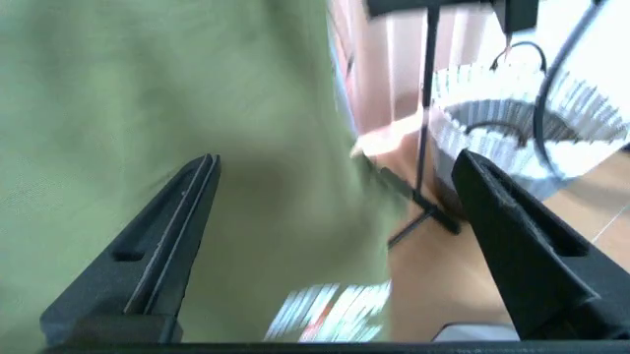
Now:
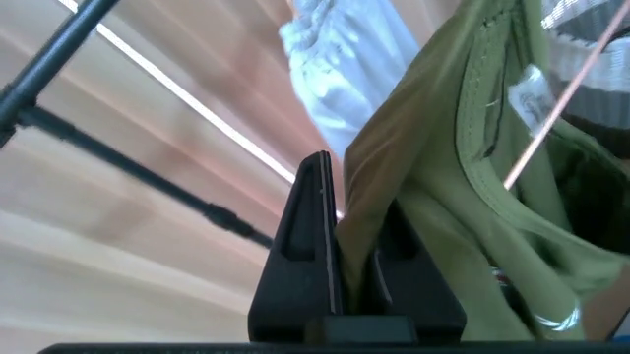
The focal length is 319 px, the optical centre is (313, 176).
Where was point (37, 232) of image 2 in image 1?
out of view
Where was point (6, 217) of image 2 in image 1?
out of view
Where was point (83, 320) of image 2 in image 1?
out of view
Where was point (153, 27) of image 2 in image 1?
out of view
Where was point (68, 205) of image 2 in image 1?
out of view
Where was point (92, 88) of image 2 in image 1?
out of view
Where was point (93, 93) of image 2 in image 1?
out of view
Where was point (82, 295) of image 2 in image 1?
out of view
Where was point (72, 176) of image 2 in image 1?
out of view
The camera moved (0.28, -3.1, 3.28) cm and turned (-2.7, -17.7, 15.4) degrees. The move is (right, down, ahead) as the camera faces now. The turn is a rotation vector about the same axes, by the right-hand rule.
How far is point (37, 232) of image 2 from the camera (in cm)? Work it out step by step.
Same point in image 1: out of view, so can't triangulate
Estimated depth ≈ 58.5 cm
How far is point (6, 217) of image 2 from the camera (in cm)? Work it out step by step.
Same point in image 1: out of view, so can't triangulate
Estimated depth ≈ 54.8 cm
